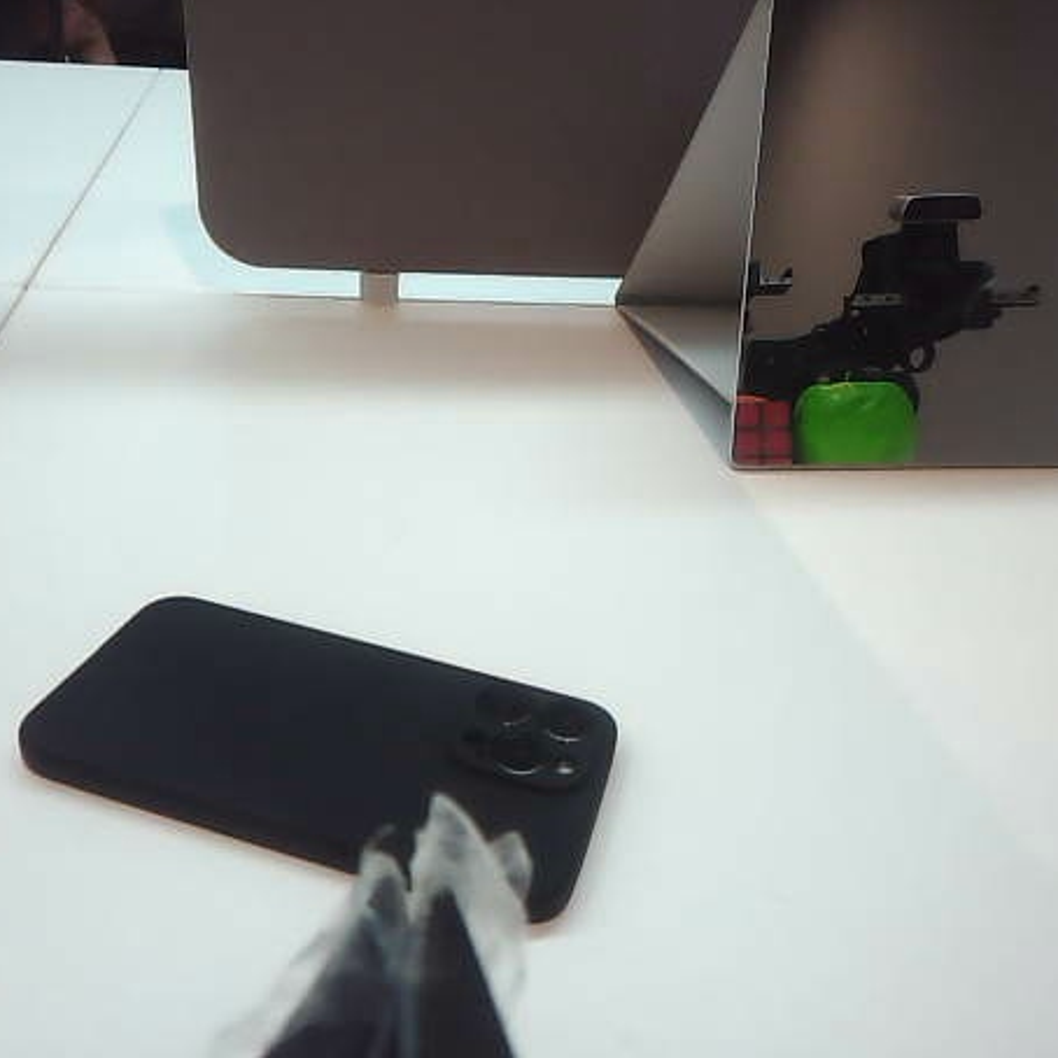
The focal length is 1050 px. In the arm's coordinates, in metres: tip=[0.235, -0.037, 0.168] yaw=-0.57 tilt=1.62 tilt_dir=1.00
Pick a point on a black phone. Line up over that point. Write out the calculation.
Black phone: at (311, 739)
Going straight down, the gripper lands: below the image
Offset right in the image ≈ -0.044 m
Offset up in the image ≈ 0.175 m
Image right, in the arm's axes = (cos(yaw), sin(yaw)) = (cos(-0.57), sin(-0.57)) = (0.842, -0.540)
Image up, in the arm's axes = (-sin(yaw), cos(yaw)) = (0.540, 0.842)
Move = offset right · image right + offset up · image up = -0.044 · (0.842, -0.540) + 0.175 · (0.540, 0.842) = (0.057, 0.171) m
New position = tip + move = (0.235, -0.037) + (0.057, 0.171) = (0.292, 0.134) m
Distance to move = √(0.057² + 0.171²) = 0.180 m
Already lined up (within 0.02 m)? 0.180 ≥ 0.02, so no
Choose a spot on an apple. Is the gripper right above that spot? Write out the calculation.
Apple: at (856, 422)
Going straight down, the gripper lands: below the image
Offset right in the image ≈ 0.172 m
Offset up in the image ≈ 0.397 m
Image right, in the arm's axes = (cos(yaw), sin(yaw)) = (cos(-0.57), sin(-0.57)) = (0.842, -0.540)
Image up, in the arm's axes = (-sin(yaw), cos(yaw)) = (0.540, 0.842)
Move = offset right · image right + offset up · image up = 0.172 · (0.842, -0.540) + 0.397 · (0.540, 0.842) = (0.359, 0.241) m
New position = tip + move = (0.235, -0.037) + (0.359, 0.241) = (0.594, 0.204) m
Distance to move = √(0.359² + 0.241²) = 0.432 m
Lined up (within 0.02 m)? 0.432 ≥ 0.02, so no
